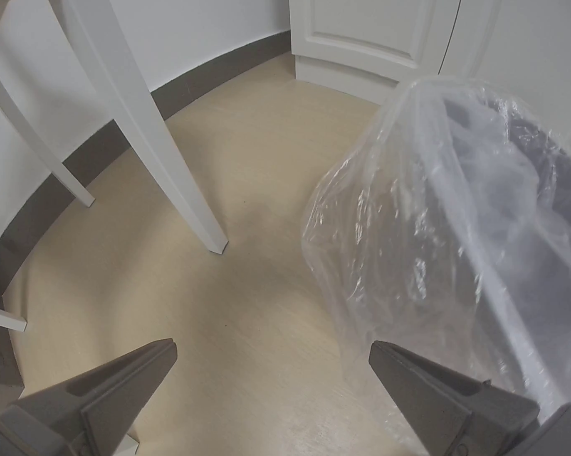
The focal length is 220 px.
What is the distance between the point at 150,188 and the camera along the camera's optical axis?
0.40m

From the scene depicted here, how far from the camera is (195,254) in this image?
319mm

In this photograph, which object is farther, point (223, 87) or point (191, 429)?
point (223, 87)

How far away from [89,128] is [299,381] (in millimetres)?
665

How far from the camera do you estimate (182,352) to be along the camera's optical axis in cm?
24.4

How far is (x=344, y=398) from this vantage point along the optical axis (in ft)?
0.70

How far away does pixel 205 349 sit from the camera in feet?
0.81

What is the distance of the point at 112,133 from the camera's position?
0.42 m

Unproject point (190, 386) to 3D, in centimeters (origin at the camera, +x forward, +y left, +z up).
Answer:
(22.0, 12.1, -20.5)

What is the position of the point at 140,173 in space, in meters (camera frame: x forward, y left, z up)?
(0.428, 0.333, 0.131)

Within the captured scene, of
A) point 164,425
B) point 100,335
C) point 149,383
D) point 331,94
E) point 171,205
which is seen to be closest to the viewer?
point 149,383

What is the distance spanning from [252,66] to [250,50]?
6.2cm

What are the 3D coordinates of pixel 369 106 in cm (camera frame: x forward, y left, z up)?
(53.4, -23.5, 33.7)

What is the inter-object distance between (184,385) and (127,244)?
0.26 metres

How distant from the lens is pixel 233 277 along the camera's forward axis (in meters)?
0.30

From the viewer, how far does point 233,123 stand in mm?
503

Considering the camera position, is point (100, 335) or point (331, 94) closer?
point (100, 335)

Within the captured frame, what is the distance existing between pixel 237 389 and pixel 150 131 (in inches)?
11.51

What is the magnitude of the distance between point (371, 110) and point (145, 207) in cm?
59.8

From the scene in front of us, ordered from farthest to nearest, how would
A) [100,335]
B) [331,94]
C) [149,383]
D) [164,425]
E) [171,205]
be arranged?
[331,94]
[171,205]
[100,335]
[164,425]
[149,383]

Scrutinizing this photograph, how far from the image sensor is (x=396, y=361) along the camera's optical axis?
7.0 cm

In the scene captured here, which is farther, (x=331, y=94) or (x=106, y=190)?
(x=331, y=94)

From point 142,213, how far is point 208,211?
0.716 feet
